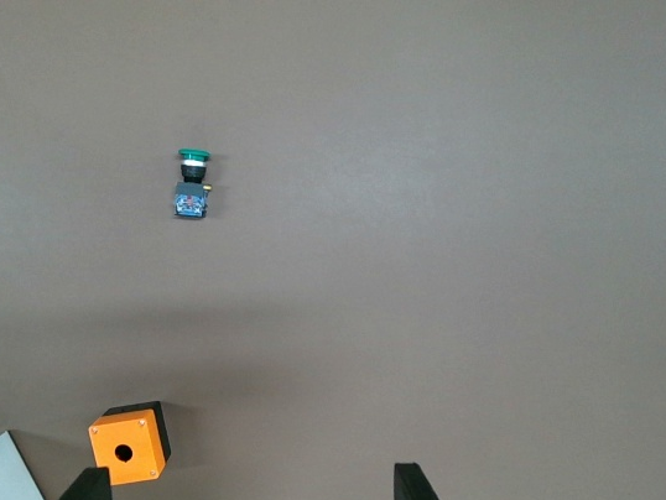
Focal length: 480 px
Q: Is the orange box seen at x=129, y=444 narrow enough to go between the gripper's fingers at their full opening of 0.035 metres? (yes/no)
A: no
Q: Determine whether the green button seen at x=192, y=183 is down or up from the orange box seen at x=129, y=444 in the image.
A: up
